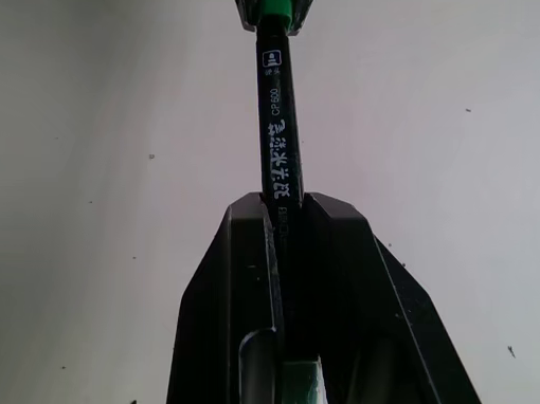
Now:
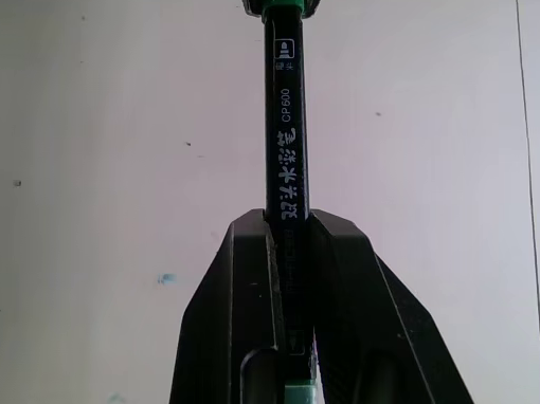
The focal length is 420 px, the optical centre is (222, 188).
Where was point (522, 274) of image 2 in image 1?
out of view
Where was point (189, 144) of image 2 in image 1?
hidden
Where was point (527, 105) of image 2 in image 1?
out of view
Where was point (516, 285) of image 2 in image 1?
out of view
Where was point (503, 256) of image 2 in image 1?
out of view
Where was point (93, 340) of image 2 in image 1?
hidden
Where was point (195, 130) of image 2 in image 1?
hidden
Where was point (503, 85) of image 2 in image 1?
out of view
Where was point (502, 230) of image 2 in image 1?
out of view
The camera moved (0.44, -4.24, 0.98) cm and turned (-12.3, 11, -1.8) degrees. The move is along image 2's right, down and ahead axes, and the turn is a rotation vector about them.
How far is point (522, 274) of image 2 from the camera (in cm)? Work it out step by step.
In image 1: out of view, so can't triangulate
Depth by eye ≈ 20.2 cm
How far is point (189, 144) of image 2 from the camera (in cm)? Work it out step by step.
In image 1: hidden, so can't triangulate
Depth by eye ≈ 14.9 cm
